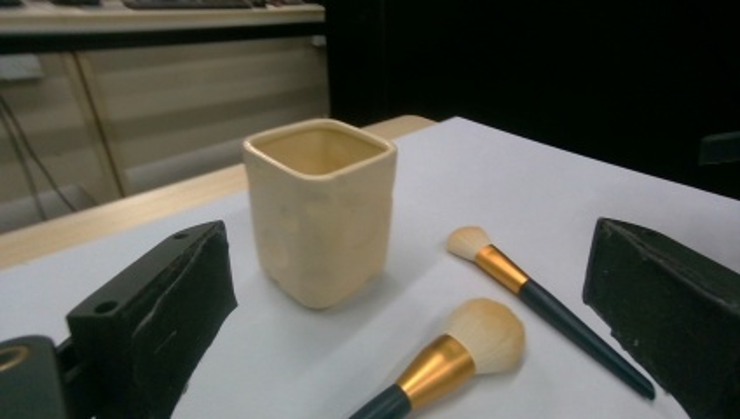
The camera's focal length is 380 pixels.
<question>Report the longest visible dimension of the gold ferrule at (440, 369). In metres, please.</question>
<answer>0.04 m.</answer>
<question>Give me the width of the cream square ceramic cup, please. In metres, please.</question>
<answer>0.09 m.</answer>
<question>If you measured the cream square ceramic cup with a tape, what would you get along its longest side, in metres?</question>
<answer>0.14 m.</answer>
